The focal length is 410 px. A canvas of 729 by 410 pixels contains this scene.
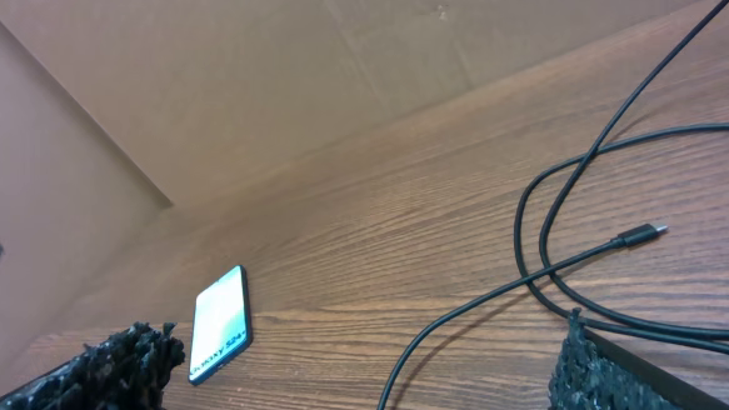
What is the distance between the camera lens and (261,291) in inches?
18.74

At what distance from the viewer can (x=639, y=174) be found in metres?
0.304

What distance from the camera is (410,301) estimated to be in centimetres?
33.4

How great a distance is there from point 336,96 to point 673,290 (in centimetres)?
55.6

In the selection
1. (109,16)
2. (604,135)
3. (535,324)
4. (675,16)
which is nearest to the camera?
(535,324)

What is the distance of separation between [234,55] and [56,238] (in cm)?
59.1

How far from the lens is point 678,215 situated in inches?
10.25

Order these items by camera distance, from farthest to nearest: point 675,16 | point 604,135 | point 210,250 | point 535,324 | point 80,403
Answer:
point 210,250
point 675,16
point 604,135
point 535,324
point 80,403

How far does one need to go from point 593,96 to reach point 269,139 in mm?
571

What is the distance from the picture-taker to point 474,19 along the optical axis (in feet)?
1.751

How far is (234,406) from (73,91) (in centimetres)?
88.4

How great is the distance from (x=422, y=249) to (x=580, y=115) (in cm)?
20.9

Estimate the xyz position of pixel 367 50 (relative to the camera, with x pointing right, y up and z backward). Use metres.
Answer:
(0.004, 0.235, -0.612)

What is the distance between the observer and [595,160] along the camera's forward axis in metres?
0.340

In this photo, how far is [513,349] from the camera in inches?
10.06

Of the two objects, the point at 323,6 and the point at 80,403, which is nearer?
the point at 80,403

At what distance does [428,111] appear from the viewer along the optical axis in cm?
61.5

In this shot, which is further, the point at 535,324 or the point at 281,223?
the point at 281,223

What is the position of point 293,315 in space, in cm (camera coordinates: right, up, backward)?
(-7.1, -11.1, -40.9)

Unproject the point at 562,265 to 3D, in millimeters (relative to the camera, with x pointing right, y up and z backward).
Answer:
(134, -41, -274)

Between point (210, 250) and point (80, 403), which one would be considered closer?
point (80, 403)

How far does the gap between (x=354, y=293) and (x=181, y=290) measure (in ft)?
1.148

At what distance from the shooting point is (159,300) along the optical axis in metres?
0.627
